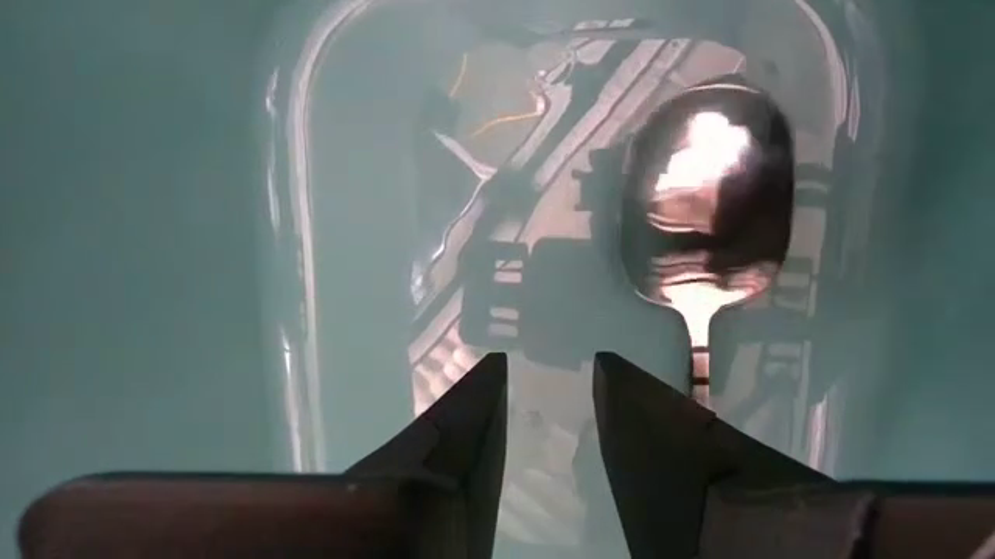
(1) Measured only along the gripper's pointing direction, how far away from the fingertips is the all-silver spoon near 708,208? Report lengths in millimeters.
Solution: 14 mm
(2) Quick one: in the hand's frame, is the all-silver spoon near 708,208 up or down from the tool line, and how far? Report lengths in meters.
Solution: Up: 0.033 m
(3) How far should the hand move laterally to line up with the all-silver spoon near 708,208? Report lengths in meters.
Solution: Right: 0.036 m
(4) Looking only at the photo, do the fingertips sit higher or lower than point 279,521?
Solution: Higher
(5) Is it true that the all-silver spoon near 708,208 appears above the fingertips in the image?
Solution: Yes
